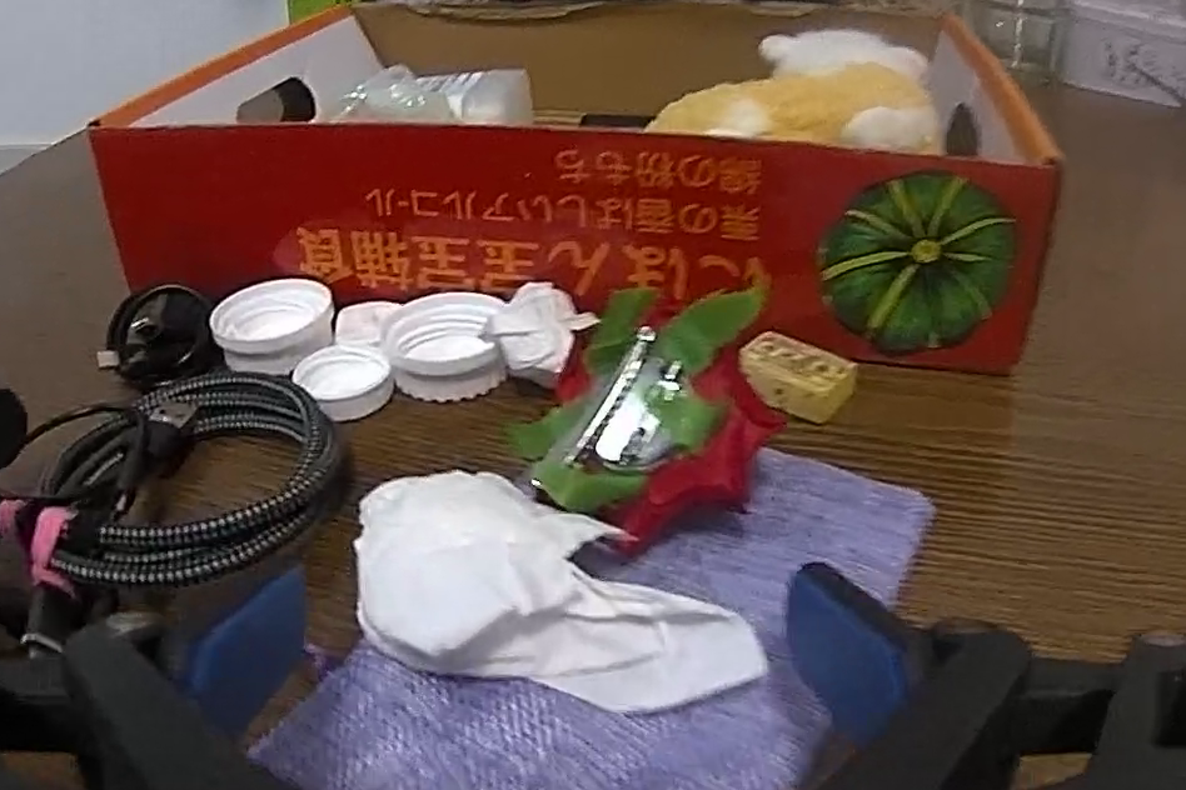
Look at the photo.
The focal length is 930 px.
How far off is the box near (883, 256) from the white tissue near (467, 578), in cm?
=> 15.7
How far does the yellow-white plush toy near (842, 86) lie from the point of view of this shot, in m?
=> 0.273
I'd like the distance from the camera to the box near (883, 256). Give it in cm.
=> 25.5
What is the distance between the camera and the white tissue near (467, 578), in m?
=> 0.167
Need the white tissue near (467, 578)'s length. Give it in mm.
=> 81
